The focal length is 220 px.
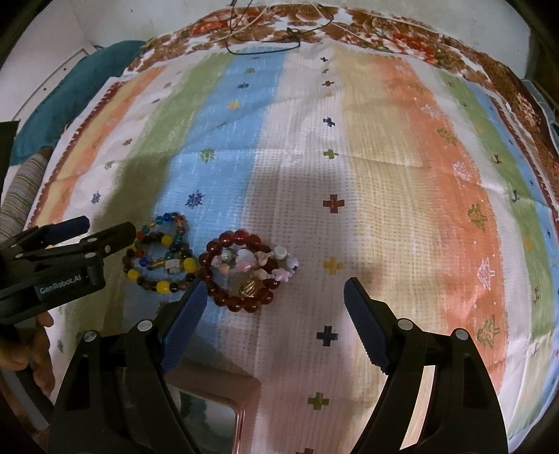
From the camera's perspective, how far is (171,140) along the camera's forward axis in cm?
26.4

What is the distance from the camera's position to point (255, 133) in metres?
0.24

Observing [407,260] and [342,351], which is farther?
[407,260]

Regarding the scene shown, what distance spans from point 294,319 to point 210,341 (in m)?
0.07

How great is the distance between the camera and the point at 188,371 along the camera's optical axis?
11.9 centimetres

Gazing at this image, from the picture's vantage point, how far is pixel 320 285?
0.17 meters

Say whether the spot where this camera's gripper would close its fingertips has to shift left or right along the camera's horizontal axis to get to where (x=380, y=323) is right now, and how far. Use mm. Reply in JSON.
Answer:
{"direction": "right", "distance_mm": 41}

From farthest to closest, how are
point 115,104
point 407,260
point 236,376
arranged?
point 115,104 → point 407,260 → point 236,376

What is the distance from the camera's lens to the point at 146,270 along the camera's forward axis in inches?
7.29

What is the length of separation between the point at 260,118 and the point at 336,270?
207mm

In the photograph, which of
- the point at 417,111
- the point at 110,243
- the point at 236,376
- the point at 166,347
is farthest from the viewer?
the point at 417,111

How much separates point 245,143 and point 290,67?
22.3cm

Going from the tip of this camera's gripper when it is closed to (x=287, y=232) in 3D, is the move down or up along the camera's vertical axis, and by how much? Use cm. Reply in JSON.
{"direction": "up", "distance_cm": 3.3}

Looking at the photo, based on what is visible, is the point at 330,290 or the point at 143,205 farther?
the point at 143,205

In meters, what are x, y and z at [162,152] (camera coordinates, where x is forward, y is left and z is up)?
(0.255, 0.162, 0.106)

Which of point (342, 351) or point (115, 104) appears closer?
point (342, 351)

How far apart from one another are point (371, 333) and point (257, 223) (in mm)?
140

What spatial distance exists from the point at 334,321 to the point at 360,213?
9.7 cm

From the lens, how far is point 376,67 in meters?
0.32

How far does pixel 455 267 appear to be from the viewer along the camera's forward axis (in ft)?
0.52

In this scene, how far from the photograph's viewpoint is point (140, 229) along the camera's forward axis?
8.16 inches

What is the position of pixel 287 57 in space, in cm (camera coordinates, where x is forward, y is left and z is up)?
(34.2, -1.7, 35.4)

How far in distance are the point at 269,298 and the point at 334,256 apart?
63 millimetres

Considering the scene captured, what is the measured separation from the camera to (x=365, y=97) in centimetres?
26.7

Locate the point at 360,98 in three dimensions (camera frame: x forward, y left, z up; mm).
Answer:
(265, -122, 195)

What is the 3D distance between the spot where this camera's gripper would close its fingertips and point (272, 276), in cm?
3.6

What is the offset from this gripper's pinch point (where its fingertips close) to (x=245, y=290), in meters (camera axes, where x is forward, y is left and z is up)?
(0.035, 0.028, -0.013)
